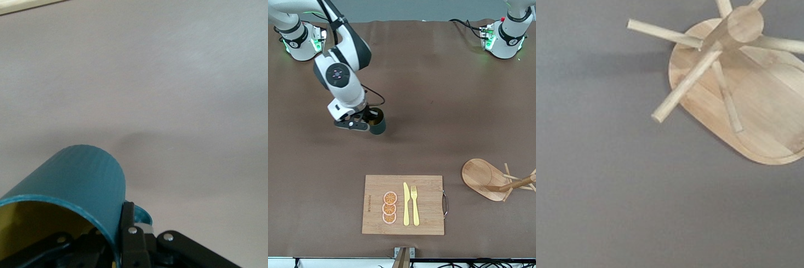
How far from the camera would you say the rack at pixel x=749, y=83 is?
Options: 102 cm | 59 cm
59 cm
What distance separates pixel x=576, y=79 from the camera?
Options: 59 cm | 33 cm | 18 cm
59 cm
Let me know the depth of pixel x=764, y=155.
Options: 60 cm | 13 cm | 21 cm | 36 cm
60 cm
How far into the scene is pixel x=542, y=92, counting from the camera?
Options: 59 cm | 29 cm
59 cm
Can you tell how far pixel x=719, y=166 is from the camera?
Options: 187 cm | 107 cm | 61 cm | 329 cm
61 cm
